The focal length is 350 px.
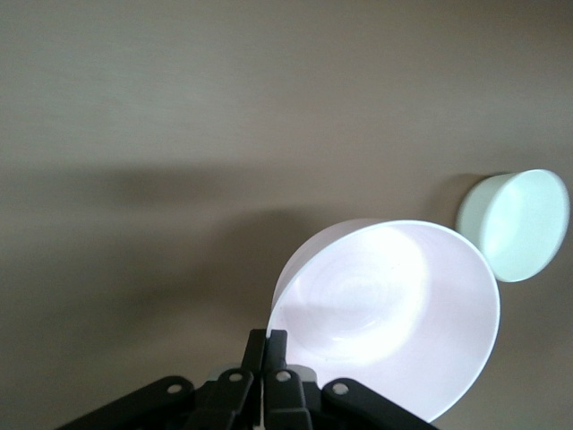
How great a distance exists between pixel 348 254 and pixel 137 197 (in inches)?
6.53

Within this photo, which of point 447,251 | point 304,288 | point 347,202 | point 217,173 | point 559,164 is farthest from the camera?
point 559,164

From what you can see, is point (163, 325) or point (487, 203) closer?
point (163, 325)

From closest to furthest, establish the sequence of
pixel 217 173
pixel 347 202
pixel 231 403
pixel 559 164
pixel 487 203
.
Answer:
pixel 231 403, pixel 217 173, pixel 347 202, pixel 487 203, pixel 559 164

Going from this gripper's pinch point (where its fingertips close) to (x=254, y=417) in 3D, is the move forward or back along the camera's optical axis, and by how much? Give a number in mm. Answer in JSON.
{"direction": "back", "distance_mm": 40}

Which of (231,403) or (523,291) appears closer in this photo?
(231,403)

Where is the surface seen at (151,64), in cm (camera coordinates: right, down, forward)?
(-9.8, -11.0, 24.6)

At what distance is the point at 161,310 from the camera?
28.7 cm

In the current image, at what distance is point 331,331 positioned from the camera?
205 mm

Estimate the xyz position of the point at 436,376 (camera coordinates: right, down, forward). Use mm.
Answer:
(79, 84, 184)

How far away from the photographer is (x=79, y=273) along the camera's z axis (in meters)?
0.26

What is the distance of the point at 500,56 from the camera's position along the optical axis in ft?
1.15

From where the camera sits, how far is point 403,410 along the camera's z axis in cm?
9.9

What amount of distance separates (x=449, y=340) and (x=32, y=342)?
0.950 ft

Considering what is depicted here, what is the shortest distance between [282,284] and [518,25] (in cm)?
37.8

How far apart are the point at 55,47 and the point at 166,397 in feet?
0.77

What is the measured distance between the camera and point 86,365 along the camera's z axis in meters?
0.28

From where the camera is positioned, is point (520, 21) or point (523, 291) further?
point (523, 291)

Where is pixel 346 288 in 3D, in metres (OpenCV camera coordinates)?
(0.033, 0.040, 0.201)

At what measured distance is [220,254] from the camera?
0.29 m

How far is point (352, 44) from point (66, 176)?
9.72 inches

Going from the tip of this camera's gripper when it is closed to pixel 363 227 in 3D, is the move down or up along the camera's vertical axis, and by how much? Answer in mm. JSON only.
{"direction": "up", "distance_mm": 58}

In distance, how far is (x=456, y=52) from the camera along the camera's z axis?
33.1 centimetres

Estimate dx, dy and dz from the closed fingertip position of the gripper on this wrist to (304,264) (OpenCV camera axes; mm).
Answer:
(17, -43, -18)

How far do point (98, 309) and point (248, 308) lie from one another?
0.12 metres

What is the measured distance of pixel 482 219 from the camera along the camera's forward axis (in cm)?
36.3

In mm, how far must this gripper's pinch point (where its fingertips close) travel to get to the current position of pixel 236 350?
169
